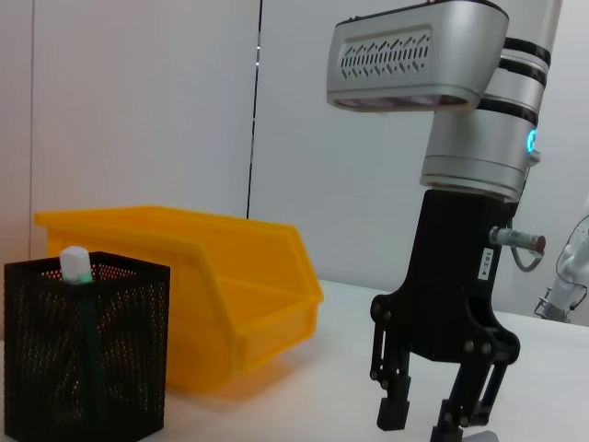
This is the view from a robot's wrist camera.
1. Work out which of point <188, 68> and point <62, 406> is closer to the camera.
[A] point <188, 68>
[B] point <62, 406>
B
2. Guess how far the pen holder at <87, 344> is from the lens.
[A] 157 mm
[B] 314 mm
B
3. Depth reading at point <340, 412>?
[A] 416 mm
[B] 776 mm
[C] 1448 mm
A
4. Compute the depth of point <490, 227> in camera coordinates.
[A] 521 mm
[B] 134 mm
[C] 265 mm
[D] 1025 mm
C
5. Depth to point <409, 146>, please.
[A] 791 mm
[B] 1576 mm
A
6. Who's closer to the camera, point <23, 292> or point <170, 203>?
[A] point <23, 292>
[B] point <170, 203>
A
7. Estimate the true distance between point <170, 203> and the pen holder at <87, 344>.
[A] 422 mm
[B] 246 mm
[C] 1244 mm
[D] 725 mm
A
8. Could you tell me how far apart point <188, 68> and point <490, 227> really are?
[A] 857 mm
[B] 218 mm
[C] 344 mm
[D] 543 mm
D
